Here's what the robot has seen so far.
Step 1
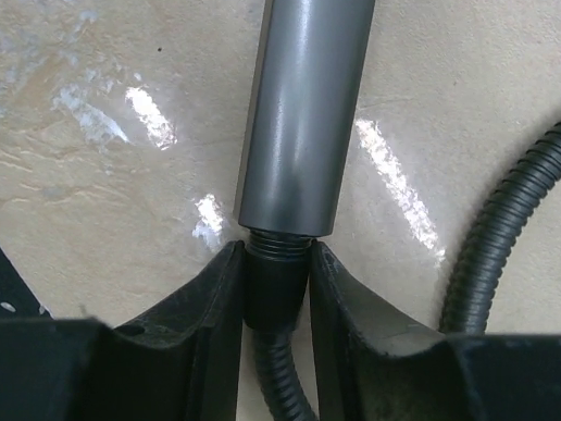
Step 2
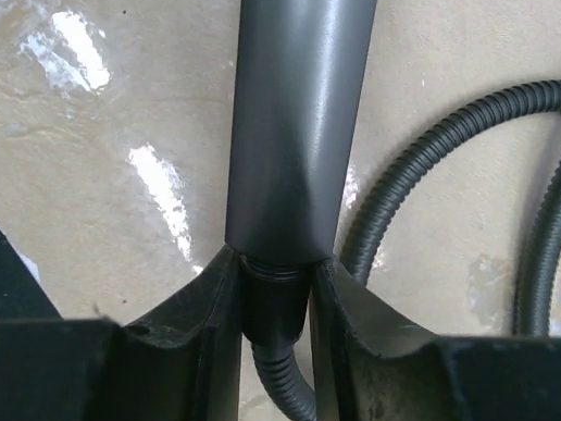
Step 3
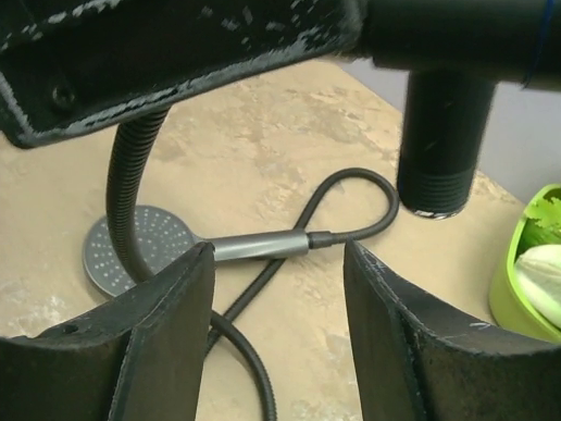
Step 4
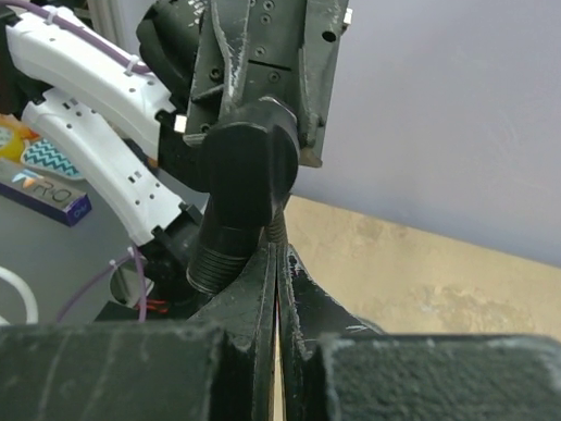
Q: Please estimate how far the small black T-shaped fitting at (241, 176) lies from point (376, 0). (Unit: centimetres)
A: 54.0
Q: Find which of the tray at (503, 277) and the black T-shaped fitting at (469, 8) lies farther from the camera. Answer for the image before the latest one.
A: tray
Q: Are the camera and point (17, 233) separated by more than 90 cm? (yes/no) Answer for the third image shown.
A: no
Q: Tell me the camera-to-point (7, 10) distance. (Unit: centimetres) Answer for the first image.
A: 14.0
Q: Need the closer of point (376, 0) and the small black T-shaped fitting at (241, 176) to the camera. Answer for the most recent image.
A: small black T-shaped fitting at (241, 176)
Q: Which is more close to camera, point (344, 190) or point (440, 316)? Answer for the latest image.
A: point (440, 316)
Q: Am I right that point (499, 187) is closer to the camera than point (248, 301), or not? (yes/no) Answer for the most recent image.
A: no
